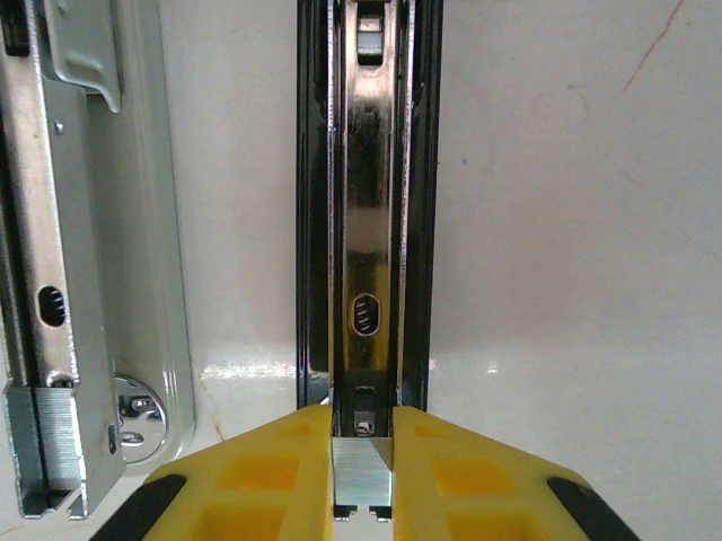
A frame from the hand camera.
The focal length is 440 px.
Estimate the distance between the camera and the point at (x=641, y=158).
~4.3 inches

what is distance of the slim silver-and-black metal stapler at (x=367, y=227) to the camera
~3.8 inches

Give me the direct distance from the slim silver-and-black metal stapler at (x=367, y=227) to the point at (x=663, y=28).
~3.3 inches

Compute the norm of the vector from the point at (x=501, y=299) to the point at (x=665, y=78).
~2.6 inches

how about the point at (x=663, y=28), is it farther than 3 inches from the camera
yes

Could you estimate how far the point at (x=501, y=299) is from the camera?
~4.7 inches

